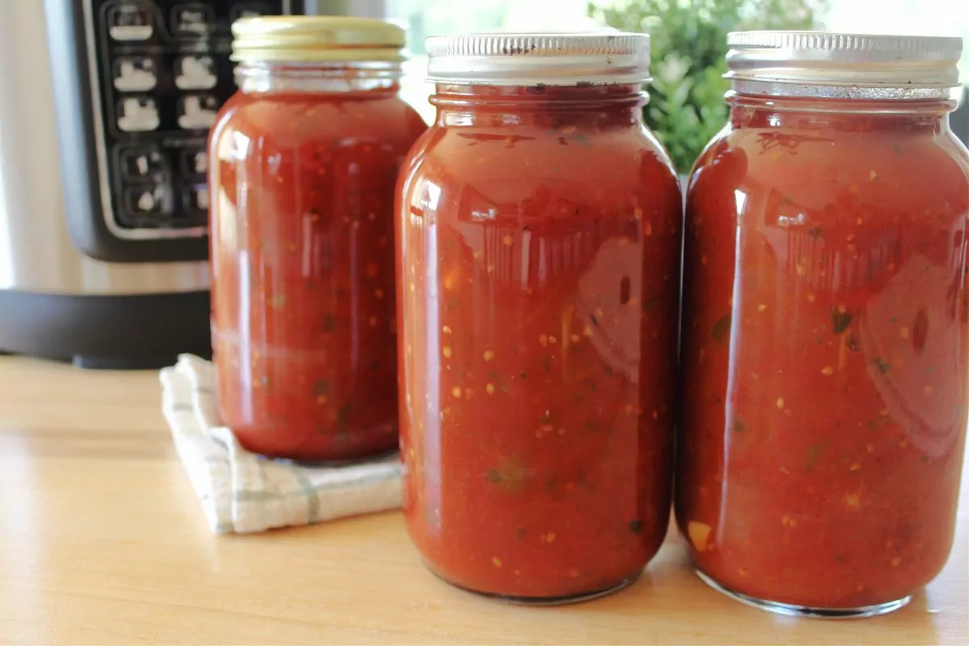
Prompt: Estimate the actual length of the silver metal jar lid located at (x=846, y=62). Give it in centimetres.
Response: Roughly 7.4 cm

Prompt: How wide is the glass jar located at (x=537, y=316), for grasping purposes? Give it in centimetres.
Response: Roughly 9.2 cm

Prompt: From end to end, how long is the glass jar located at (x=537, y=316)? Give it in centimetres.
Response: Roughly 19.1 cm

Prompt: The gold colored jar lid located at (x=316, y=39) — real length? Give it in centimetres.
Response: Roughly 6.8 cm

